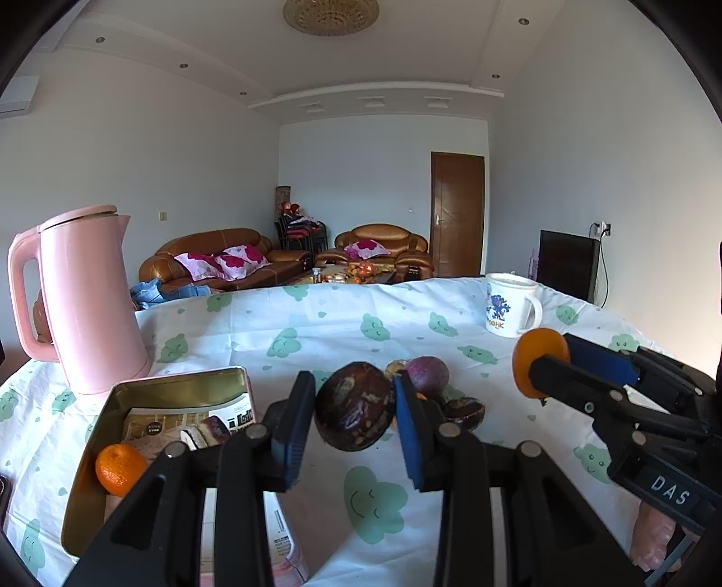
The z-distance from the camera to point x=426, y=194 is 3971 mm.
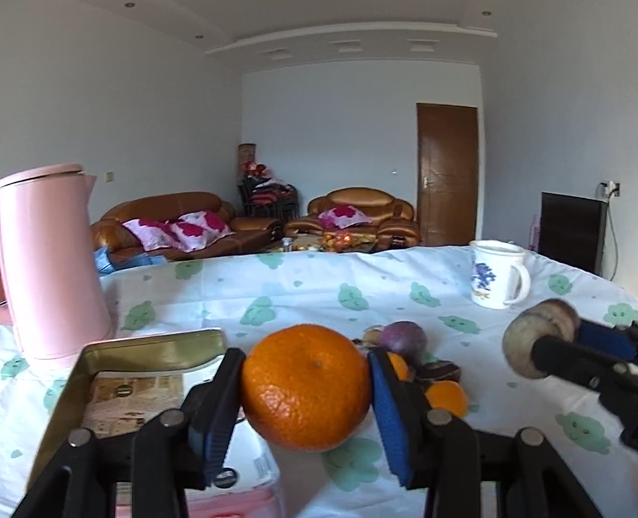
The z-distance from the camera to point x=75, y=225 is 289 mm.
